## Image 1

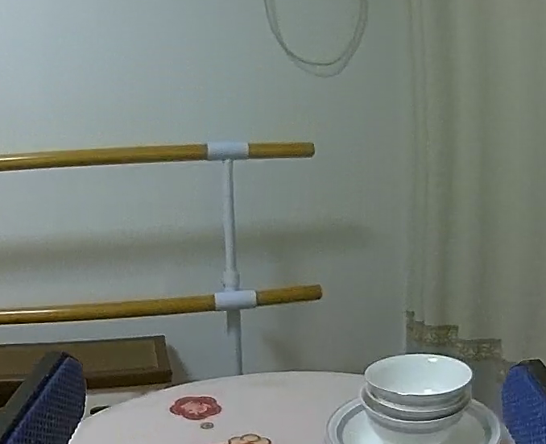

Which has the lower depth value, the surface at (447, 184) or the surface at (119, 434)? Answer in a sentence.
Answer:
For the surface at (447, 184) versus the surface at (119, 434), closer to the camera is the surface at (119, 434).
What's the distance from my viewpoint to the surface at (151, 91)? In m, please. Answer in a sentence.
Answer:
The photo places the surface at (151, 91) at a depth of 1.86m.
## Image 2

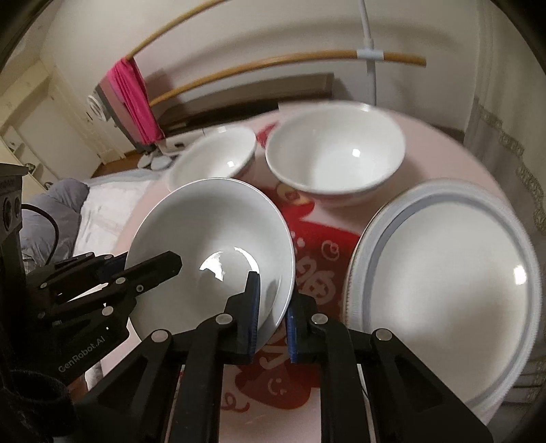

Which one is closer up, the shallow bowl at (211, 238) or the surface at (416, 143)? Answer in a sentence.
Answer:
Between the shallow bowl at (211, 238) and the surface at (416, 143), the one that comes first in depth is the shallow bowl at (211, 238).
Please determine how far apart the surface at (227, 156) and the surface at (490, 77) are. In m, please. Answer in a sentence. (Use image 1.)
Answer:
The surface at (490, 77) lies at a distance from the surface at (227, 156) of about 0.92m.
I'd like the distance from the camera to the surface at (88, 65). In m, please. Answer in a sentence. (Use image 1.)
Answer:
The surface at (88, 65) appears at a camera distance of 1.79m.
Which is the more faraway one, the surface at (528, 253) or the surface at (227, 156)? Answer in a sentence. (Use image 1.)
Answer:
Between the surface at (528, 253) and the surface at (227, 156), the one lying at greater depth is the surface at (227, 156).
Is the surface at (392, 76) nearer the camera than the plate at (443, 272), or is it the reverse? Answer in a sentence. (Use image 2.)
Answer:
Of the surface at (392, 76) and the plate at (443, 272), the lower depth value goes to the plate at (443, 272).
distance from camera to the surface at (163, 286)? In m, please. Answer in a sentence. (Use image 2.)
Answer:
From where the picture was taken, the surface at (163, 286) is about 0.13m away.
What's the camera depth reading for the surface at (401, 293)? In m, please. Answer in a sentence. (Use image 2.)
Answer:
Measured from the camera, the surface at (401, 293) is 0.12m away.
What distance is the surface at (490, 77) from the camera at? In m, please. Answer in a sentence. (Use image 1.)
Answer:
From where the picture was taken, the surface at (490, 77) is about 1.52m away.
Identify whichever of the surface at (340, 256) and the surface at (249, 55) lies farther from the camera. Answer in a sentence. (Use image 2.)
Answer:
Between the surface at (249, 55) and the surface at (340, 256), the one that lies farther from the camera is the surface at (249, 55).
